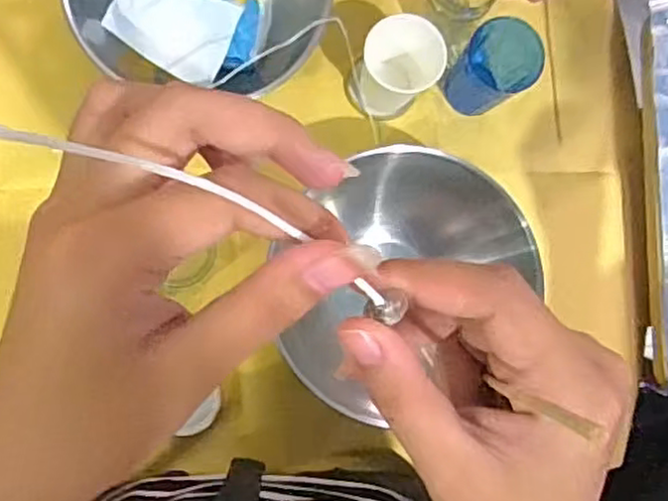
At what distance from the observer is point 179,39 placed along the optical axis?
0.649m

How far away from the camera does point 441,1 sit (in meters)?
0.668

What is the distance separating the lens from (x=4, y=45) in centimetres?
66.1

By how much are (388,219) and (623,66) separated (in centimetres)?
36.7

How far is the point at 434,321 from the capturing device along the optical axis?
212 millimetres

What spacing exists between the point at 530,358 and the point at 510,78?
53.8cm

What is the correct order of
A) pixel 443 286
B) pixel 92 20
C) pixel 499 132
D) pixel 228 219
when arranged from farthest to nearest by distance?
pixel 499 132 → pixel 92 20 → pixel 443 286 → pixel 228 219

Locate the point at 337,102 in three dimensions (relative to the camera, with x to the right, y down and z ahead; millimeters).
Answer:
(2, -148, 691)

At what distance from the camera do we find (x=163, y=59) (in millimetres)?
655

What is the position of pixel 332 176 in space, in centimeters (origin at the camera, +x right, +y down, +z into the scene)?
(-0.1, -2.1, 19.1)

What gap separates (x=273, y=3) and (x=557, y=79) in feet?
1.004

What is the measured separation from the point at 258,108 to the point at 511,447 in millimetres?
119

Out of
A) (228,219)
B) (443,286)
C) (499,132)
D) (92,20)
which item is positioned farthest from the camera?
(499,132)

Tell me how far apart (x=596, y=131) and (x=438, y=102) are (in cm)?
17.2

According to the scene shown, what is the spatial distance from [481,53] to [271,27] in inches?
8.32

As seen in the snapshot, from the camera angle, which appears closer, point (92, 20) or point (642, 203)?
point (92, 20)

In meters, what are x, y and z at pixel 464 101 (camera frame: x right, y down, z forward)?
(0.129, -0.149, 0.704)

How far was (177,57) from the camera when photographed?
2.141ft

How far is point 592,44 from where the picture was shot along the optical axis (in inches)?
29.09

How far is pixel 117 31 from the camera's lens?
0.643m

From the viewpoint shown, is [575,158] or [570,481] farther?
[575,158]

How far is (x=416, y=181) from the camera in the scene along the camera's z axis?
591mm

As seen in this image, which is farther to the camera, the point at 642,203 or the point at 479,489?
the point at 642,203
